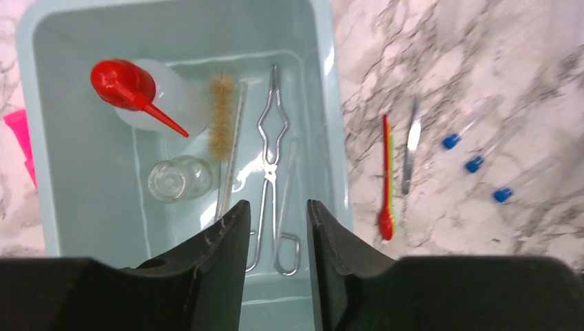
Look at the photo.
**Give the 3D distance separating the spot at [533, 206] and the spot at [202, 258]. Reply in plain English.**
Best guess: 16.1 inches.

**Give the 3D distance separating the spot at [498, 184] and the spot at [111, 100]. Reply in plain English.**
Best guess: 15.7 inches.

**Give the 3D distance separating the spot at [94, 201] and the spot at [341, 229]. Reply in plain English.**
Best guess: 8.6 inches.

